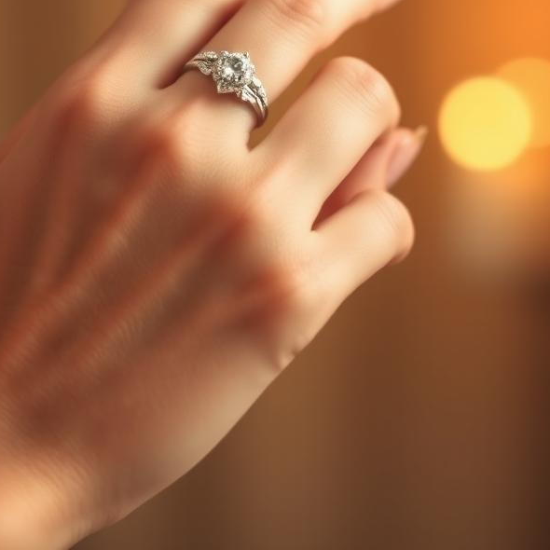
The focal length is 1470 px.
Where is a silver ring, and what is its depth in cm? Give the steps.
Pixel: (234, 77)
Edge pixels: (200, 53), (268, 104)
Span in the image = √((268 - 200)² + (104 - 53)²) = 85 px
True span ≈ 1.9 cm
Distance from the camera = focal length × true span / span in the image = 1470 × 1.9 / 85 = 32.9 cm
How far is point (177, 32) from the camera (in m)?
0.35
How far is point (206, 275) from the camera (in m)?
0.31
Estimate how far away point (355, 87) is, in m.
0.34
